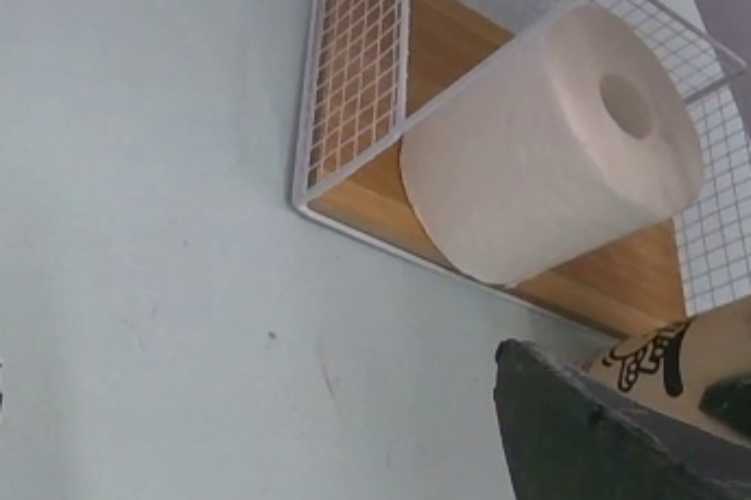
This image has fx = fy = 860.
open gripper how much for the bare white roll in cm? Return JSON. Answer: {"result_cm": 10.1}
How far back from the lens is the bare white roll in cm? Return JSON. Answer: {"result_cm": 37.4}
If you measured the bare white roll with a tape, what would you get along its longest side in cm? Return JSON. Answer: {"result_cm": 14.2}
